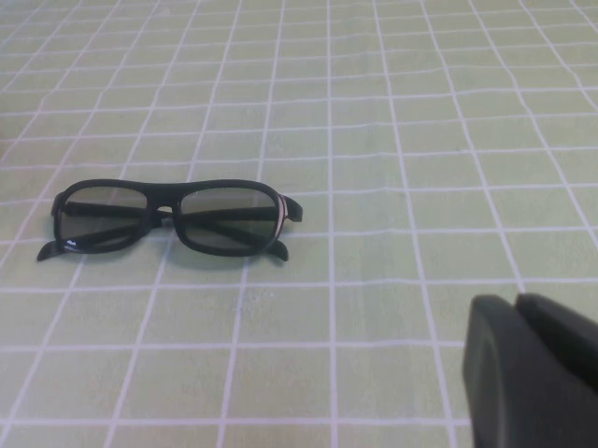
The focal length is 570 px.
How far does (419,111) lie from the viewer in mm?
457

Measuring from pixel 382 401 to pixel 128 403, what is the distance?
11.8 cm

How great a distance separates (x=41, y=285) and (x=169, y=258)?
0.074 m

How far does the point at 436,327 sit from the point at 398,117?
214 millimetres

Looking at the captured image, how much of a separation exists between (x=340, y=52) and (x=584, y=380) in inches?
20.16

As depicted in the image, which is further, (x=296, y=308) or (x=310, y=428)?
(x=296, y=308)

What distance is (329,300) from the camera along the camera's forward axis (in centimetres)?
31.2

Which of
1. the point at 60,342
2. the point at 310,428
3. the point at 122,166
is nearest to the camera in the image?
the point at 310,428

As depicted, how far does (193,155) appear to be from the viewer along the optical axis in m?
0.429

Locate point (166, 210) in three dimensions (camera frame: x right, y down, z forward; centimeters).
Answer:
(-8.5, -1.7, 37.1)

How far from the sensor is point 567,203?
0.360 meters

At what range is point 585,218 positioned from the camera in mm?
348

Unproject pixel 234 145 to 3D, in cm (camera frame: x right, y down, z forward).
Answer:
(-4.8, -7.0, 43.6)

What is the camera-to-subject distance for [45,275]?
1.111 ft

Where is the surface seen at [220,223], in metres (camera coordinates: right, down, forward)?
(-0.049, -0.008, 0.358)

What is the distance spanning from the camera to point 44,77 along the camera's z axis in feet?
1.782

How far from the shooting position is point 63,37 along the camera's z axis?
0.613 meters

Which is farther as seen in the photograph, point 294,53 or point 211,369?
point 294,53

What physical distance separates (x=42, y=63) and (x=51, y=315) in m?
0.354

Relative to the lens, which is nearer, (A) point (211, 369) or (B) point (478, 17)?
(A) point (211, 369)

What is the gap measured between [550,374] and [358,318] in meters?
0.230

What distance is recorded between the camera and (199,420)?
26.0 cm

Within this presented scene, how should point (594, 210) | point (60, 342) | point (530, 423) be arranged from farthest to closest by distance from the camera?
point (594, 210)
point (60, 342)
point (530, 423)
